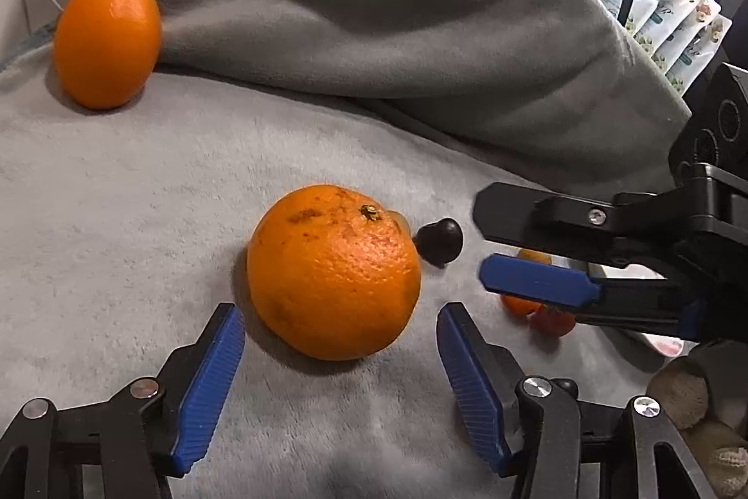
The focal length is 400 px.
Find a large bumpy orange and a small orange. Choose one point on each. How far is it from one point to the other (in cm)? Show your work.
Large bumpy orange: at (333, 267), depth ≈ 13.1 cm
Small orange: at (108, 37), depth ≈ 15.9 cm
Offset in the image plane ≈ 15.4 cm
Depth offset = 15.9 − 13.1 = 2.8 cm
Total distance = √(offset in the image plane² + depth offset²) = √(15.4² + 2.8²) = 15.7 cm
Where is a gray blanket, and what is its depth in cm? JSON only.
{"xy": [47, 249], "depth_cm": 12.5}
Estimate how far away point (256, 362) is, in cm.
14.0
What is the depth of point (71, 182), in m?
0.15
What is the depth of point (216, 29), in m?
0.23
